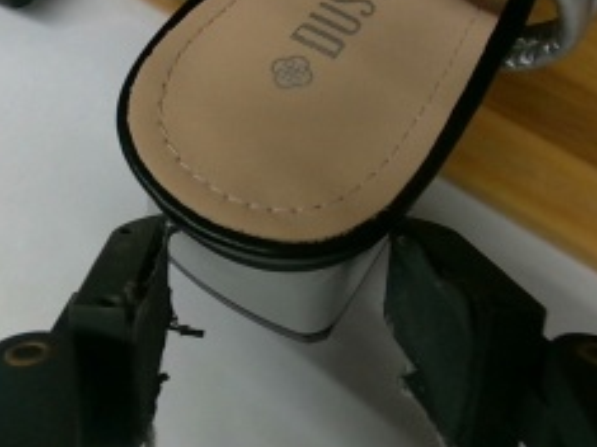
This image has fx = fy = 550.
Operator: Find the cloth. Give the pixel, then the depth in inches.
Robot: no cloth visible
Operator: Do you see a sandal anywhere? (Y/N)
Robot: Y
Operator: Estimate how far from the lens the spot at pixel (143,288) is. I need it in inches. Number only.
Robot: 3.0
Operator: How far is the spot at pixel (318,222) located from the spot at pixel (506,237)? I need it in inches. Number only.
Robot: 3.5
